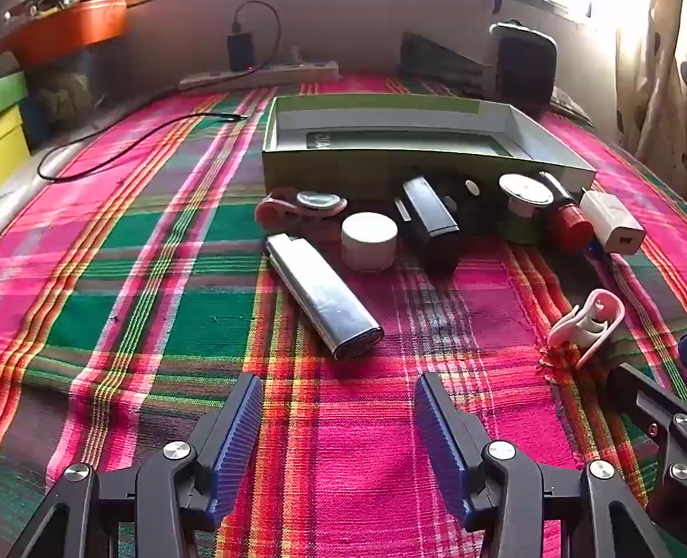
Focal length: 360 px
Operator: Which is nearest the camera out of the spot at pixel 575,382 and the spot at pixel 622,454?
A. the spot at pixel 575,382
B. the spot at pixel 622,454
Robot: B. the spot at pixel 622,454
Operator: Along the viewing direction, how far away is the spot at pixel 358,354?
A. 76 millimeters
B. 139 millimeters
Robot: B. 139 millimeters
Operator: From the camera, how far is the spot at pixel 299,257?
A. 87 millimeters
B. 24 millimeters
C. 46 millimeters
D. 165 millimeters
Robot: D. 165 millimeters
Operator: Tell me how far into the scene the spot at pixel 323,307 sits, measured from the camera.
A. 71 millimeters
B. 142 millimeters
Robot: B. 142 millimeters
Operator: Need depth of the spot at pixel 329,303 from the camera.
A. 81 millimeters
B. 144 millimeters
Robot: B. 144 millimeters
Operator: Tell me the distance from the camera to the spot at pixel 96,464.
A. 96 millimeters
B. 177 millimeters
Robot: A. 96 millimeters
